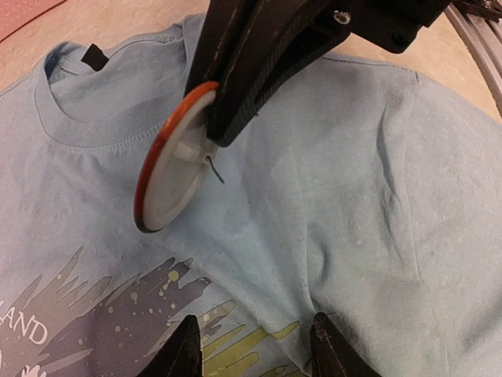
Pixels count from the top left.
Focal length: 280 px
My fingers vs the T-shirt at column 354, row 211: how far apart, left to right?
a) 4.3 cm to the left
b) 4.3 cm to the right

b

Tell me how much farther the gripper must advance to line up with the T-shirt at column 354, row 211.

3.5 cm

wrist cam: the T-shirt at column 354, row 211 above or below the jaws' center line, how far
a) 2.9 cm up
b) 2.9 cm down

a

